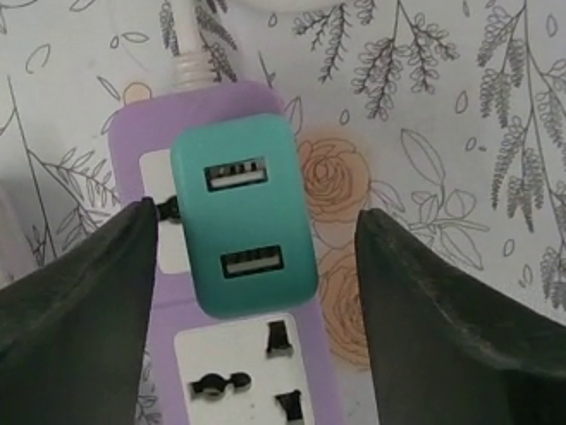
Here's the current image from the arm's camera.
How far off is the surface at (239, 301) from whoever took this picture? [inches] 5.5
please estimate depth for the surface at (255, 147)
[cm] 13.6
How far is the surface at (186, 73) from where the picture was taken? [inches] 8.2
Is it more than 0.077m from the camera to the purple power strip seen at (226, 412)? yes
